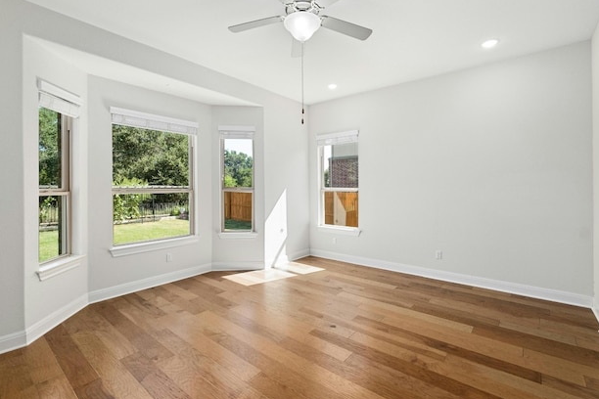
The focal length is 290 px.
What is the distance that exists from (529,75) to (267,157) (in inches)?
139

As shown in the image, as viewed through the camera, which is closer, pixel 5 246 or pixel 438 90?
pixel 5 246

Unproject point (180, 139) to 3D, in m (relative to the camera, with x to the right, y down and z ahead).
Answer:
(-1.74, -0.88, 4.25)

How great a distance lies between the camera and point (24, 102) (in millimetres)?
2447

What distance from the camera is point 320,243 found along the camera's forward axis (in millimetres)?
5464

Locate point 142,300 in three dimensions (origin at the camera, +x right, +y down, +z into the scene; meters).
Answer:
(-1.84, 1.19, 3.41)

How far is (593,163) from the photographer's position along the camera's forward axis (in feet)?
9.93

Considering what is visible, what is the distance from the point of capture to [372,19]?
2.65 metres

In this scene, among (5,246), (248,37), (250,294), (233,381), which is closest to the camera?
(233,381)

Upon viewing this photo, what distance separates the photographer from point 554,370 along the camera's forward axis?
6.90 ft

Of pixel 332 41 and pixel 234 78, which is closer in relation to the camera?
pixel 332 41

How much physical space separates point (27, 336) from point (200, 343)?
1.47 metres

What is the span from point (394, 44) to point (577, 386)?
325 cm

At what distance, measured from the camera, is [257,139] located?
465 cm

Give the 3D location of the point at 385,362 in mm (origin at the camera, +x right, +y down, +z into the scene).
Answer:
(642, 1220, 2190)

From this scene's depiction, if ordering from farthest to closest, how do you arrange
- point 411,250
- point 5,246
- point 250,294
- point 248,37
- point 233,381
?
point 411,250, point 250,294, point 248,37, point 5,246, point 233,381

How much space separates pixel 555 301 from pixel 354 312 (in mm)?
2294

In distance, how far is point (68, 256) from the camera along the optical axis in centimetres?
312

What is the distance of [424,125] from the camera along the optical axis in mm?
4202

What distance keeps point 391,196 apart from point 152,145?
3.57 meters

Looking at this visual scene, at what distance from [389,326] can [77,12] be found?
4015 millimetres

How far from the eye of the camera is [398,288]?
3.80 m

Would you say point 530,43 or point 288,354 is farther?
point 530,43
